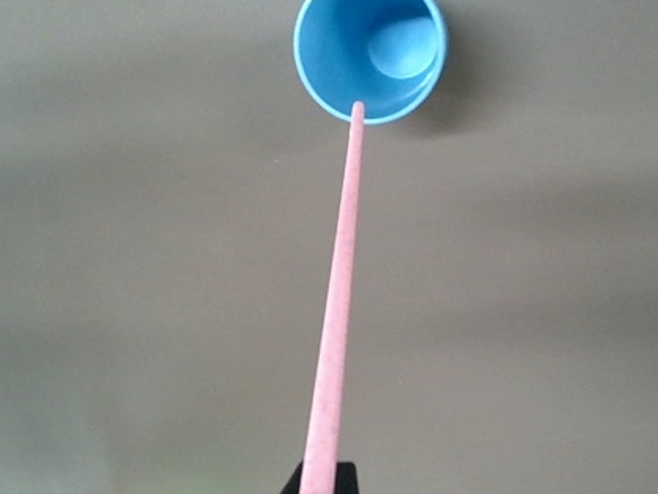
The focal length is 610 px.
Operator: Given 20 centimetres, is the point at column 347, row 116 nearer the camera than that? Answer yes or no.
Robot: No.
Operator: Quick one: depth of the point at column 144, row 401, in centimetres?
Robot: 59.0 centimetres.
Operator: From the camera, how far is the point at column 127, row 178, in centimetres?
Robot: 51.1 centimetres.
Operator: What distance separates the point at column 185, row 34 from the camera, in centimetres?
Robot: 45.6 centimetres.
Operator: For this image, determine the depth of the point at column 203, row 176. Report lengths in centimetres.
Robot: 49.1 centimetres.
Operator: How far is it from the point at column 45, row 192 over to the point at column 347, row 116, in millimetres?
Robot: 325 millimetres.
